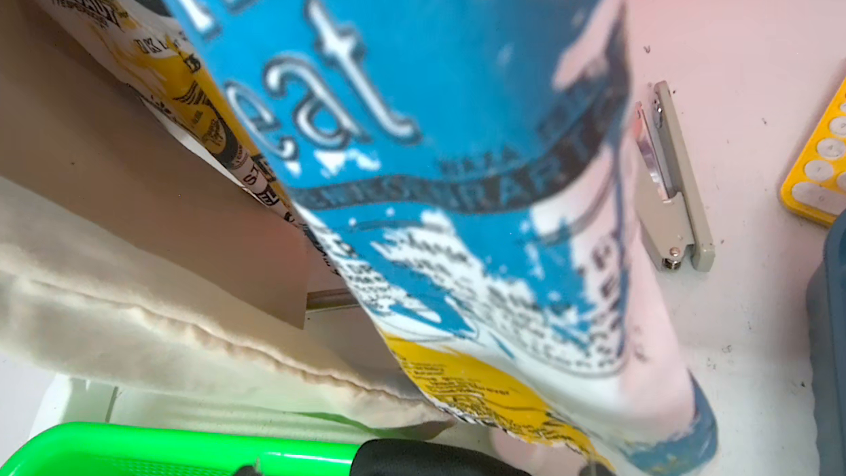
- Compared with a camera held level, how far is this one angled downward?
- about 56 deg
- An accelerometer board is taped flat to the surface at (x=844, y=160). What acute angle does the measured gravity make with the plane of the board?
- about 85 deg
